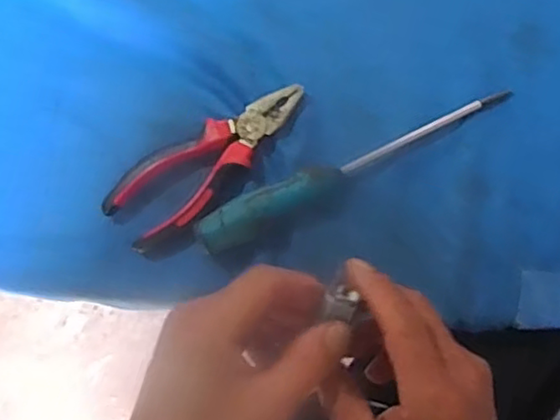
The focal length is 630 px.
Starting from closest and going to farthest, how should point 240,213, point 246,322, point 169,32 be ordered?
1. point 246,322
2. point 240,213
3. point 169,32

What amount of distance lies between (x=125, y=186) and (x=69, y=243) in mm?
60

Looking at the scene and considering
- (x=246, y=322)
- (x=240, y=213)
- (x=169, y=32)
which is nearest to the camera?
(x=246, y=322)

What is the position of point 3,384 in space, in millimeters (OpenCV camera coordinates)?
(-446, 282, 1115)

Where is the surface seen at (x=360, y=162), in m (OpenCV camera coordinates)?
(0.058, -0.034, 0.454)

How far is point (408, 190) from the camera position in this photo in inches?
17.77

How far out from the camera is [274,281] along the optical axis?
13.67 inches

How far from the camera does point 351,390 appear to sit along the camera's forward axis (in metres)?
0.347

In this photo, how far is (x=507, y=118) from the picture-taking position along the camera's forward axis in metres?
0.456

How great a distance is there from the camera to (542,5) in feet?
1.527

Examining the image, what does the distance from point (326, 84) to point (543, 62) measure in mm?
167

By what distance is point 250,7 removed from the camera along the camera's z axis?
0.490 m

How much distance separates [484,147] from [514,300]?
11.3 cm

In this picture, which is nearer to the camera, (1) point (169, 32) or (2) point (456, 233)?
(2) point (456, 233)

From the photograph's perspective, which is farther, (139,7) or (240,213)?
(139,7)

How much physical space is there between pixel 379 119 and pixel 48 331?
0.850 m

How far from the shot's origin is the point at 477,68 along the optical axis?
1.512 feet

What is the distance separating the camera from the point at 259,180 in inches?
18.39

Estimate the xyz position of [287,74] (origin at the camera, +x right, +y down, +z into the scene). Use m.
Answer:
(0.006, -0.104, 0.479)

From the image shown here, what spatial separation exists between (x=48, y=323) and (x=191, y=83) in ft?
2.543

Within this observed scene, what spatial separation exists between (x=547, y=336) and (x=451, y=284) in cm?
9.5

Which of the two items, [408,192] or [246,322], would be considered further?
[408,192]

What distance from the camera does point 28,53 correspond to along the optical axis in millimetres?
491
